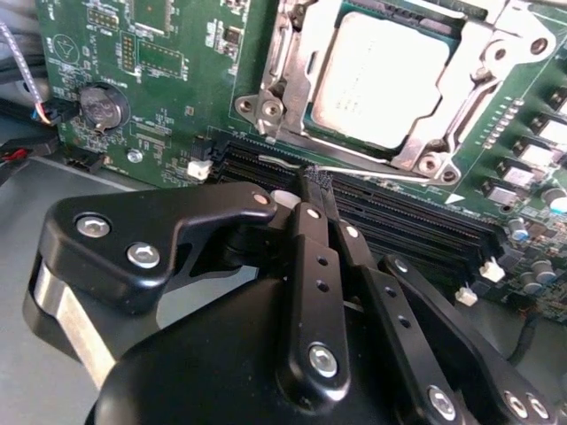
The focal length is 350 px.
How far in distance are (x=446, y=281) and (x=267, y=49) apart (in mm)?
150

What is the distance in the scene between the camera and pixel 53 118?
16.1 cm

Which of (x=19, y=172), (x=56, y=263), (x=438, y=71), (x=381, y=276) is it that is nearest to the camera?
(x=56, y=263)

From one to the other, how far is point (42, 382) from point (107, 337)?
0.076 m

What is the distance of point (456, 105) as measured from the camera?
130 millimetres

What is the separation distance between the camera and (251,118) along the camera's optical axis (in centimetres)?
15.5

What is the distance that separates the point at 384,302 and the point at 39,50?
7.87 inches

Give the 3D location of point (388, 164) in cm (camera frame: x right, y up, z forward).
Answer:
(4.6, 2.0, 15.2)

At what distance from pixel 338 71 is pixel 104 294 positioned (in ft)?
0.351

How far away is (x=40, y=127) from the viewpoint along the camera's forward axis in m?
0.196

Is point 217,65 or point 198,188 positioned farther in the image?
point 217,65

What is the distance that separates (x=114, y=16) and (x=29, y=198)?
0.314ft

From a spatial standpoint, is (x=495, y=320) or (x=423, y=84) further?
(x=495, y=320)

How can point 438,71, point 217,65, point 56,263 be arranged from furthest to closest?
point 217,65 > point 438,71 > point 56,263

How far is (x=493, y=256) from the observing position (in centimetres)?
15.9

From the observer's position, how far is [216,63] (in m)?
0.145

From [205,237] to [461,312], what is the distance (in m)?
0.154

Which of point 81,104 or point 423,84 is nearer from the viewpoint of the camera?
point 423,84

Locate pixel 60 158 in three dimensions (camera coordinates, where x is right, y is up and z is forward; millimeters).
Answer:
(-121, 29, 189)

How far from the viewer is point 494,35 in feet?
0.377

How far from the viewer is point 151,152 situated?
0.180m

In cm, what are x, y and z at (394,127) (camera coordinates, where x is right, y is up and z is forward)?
(4.4, 3.3, 13.8)

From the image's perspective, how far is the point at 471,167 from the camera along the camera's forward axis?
0.490 feet
